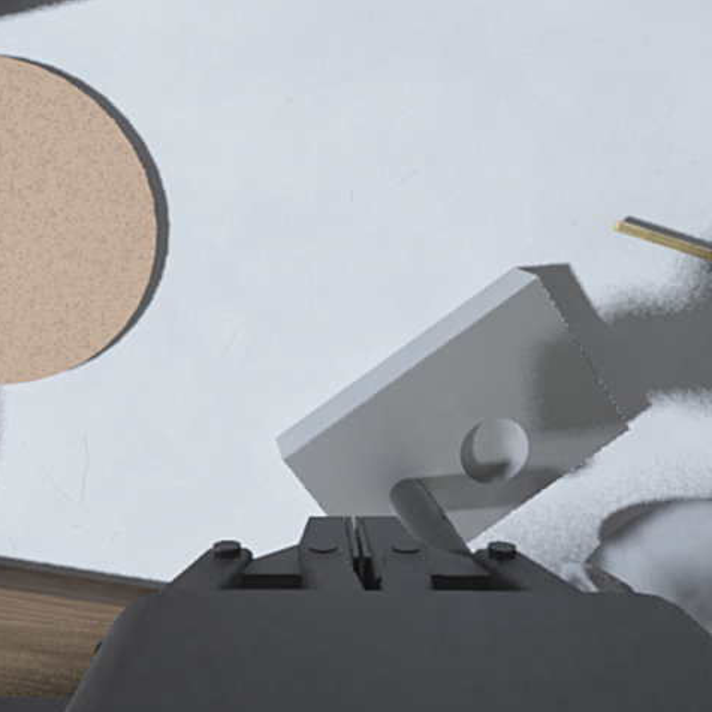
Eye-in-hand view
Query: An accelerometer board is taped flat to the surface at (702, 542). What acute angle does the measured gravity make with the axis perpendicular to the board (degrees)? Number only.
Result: 90
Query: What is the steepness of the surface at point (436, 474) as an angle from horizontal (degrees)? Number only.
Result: 0
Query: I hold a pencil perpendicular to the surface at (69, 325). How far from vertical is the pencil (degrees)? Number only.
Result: 0
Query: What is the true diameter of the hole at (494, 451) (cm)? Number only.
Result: 2.2
